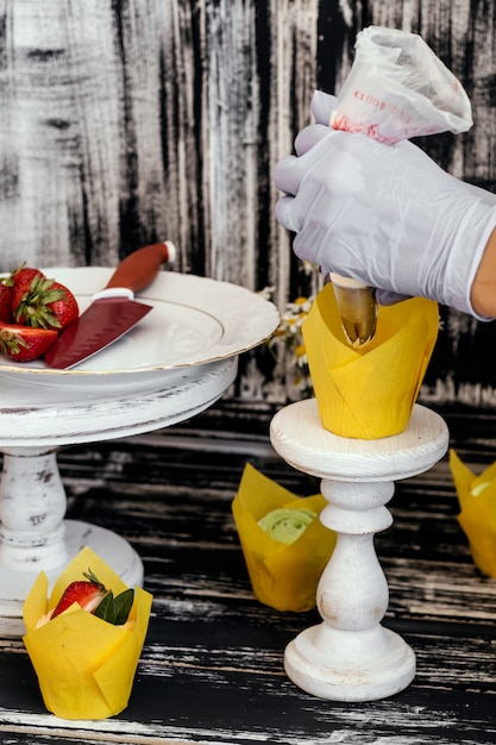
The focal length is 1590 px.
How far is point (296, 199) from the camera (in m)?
0.96
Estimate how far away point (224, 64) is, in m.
1.31
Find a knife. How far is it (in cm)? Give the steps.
Location: (111, 308)
Edges: (56, 368), (169, 240)
Apparent size = sqrt((169 - 56)^2 + (368 - 240)^2) = 171 px
True size: about 12.1 cm
Distance = focal length * true size / apparent size = 1590 * 12.1 / 171 = 112.5 cm
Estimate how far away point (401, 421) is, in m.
1.00
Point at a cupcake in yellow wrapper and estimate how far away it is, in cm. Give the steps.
Location: (85, 645)
Edges: (79, 553), (89, 718)
Apparent size = sqrt((89 - 79)^2 + (718 - 553)^2) = 165 px
True size: about 10.1 cm
Distance = focal length * true size / apparent size = 1590 * 10.1 / 165 = 97.3 cm
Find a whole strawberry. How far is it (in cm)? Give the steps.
Location: (43, 304)
Edges: (12, 295), (79, 313)
Apparent size = sqrt((79 - 12)^2 + (313 - 295)^2) = 69 px
True size: about 4.8 cm
Distance = focal length * true size / apparent size = 1590 * 4.8 / 69 = 110.6 cm
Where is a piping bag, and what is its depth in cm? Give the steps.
Location: (391, 117)
Edges: (351, 343), (410, 33)
Apparent size = sqrt((410 - 351)^2 + (343 - 33)^2) = 316 px
True size: about 18.5 cm
Distance = focal length * true size / apparent size = 1590 * 18.5 / 316 = 93.1 cm
